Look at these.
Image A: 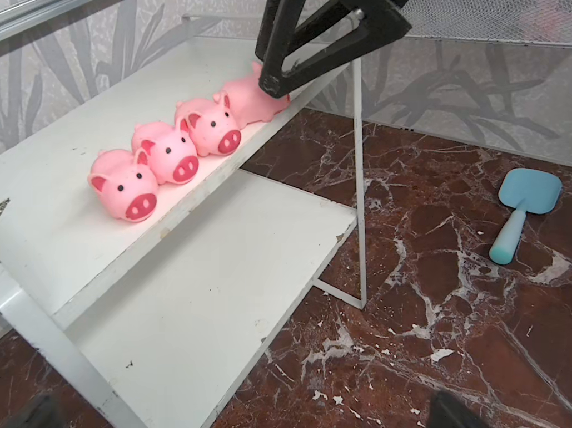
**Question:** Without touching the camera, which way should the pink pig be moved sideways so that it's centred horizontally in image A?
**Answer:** Right.

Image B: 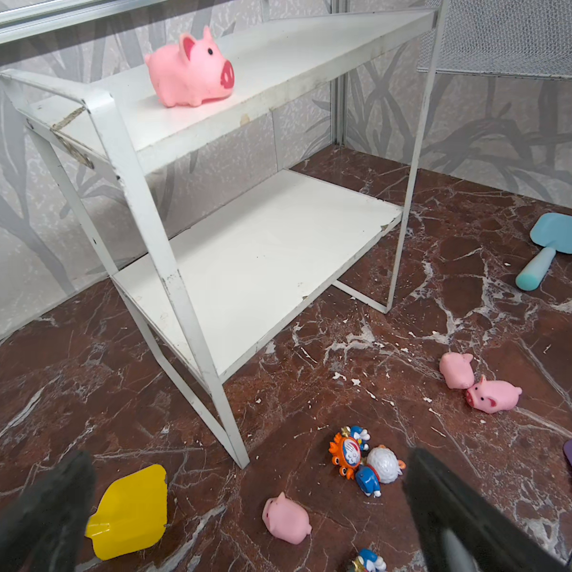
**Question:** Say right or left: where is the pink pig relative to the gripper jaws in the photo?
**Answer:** Left.

